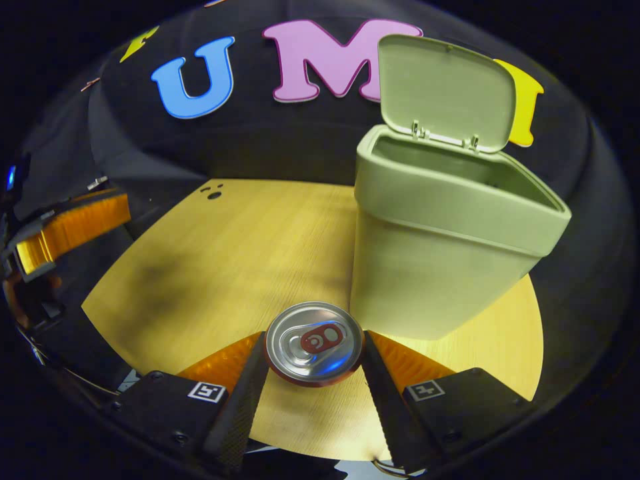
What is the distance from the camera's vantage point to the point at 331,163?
1.931 feet

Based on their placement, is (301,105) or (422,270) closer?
(422,270)

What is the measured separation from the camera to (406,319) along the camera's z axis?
242 mm

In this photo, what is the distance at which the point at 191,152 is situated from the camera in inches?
24.57

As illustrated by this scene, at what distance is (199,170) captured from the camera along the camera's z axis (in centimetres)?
72.5

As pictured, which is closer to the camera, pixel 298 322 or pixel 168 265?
pixel 298 322

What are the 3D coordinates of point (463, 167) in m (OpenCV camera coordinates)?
(0.224, -0.130, 0.259)

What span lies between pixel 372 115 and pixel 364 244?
40.7 centimetres

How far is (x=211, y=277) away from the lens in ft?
1.306

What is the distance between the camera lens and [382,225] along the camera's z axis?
0.160 meters

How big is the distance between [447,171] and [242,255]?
44.1cm

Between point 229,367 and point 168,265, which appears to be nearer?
point 229,367

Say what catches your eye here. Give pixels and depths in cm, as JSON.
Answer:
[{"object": "green garbage bin", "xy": [439, 267], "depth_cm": 16.4}, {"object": "pop can", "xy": [315, 343], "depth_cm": 11.8}]

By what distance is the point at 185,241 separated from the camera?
49.6 cm

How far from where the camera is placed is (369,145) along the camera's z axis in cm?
17.3

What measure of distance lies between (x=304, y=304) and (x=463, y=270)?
0.138 meters

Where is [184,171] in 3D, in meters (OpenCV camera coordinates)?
(-0.554, -0.326, 0.709)

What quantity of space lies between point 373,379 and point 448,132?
335 mm
